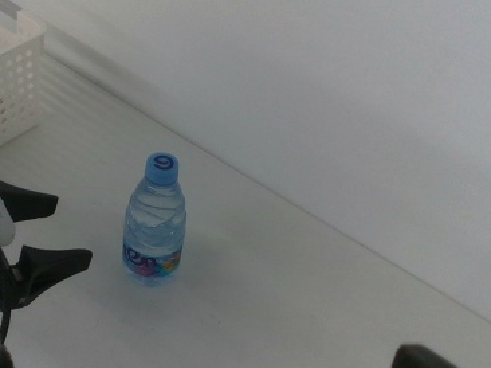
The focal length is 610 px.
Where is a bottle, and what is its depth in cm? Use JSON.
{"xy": [156, 216], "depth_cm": 58.4}
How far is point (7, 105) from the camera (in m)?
0.747
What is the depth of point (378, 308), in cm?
70.4
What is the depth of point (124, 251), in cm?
65.2
